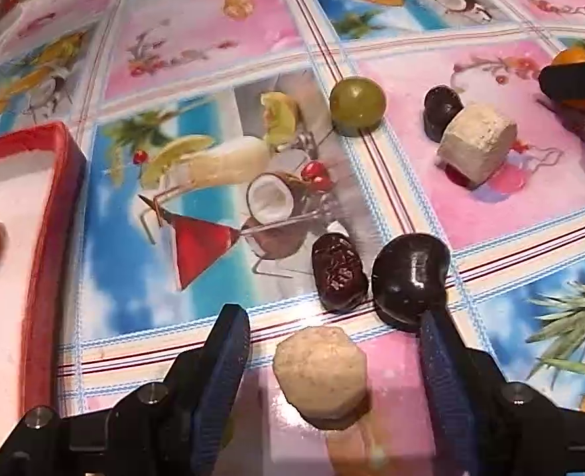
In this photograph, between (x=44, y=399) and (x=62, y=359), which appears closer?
(x=44, y=399)

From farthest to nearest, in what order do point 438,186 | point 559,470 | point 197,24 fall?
point 197,24
point 438,186
point 559,470

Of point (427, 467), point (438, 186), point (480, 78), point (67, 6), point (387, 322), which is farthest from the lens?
point (67, 6)

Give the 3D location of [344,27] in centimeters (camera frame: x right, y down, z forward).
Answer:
(3.0, -13.1, 22.9)

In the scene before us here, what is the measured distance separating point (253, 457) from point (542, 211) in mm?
149

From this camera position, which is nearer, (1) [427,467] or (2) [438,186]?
(1) [427,467]

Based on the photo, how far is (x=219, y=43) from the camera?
0.765 feet

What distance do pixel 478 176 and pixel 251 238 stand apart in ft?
0.311

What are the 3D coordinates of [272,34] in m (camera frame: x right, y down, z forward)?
(-0.014, -0.126, 0.232)

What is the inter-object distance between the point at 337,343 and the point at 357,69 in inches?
6.14

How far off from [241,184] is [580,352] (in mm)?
153

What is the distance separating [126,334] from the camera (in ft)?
0.477

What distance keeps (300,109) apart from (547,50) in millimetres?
170

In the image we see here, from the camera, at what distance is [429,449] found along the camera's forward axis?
0.114m

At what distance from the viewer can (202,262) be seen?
15.7 centimetres

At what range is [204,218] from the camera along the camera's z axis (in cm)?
16.8

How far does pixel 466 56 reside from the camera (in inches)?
8.11

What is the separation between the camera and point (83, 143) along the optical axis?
0.661 ft

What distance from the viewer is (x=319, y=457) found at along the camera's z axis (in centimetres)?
11.7

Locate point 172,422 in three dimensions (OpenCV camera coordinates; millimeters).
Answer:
(-25, 38, 76)

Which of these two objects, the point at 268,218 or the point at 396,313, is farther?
the point at 268,218

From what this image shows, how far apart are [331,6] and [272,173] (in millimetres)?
149

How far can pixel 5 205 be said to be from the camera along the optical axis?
181mm
